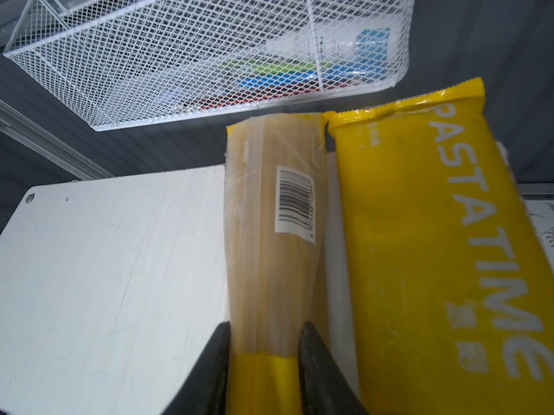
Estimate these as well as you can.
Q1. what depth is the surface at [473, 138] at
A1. About 128 mm.

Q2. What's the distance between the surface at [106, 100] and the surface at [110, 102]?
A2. About 4 mm.

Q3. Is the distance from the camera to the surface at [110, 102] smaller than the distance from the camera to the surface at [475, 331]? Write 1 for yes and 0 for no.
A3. 0

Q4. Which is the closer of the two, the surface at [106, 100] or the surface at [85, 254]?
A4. The surface at [85, 254].

